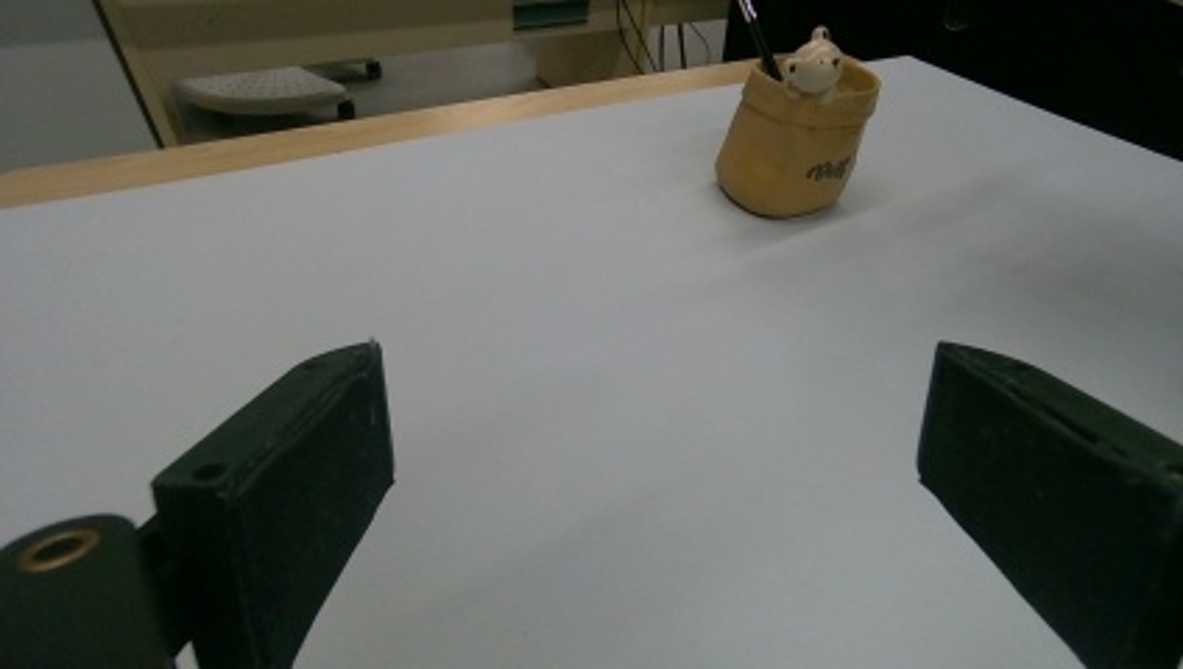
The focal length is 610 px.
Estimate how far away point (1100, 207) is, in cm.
41.8
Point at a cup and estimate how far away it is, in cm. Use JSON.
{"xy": [799, 140], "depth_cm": 34.1}
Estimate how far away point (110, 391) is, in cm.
24.0
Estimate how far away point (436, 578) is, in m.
0.194
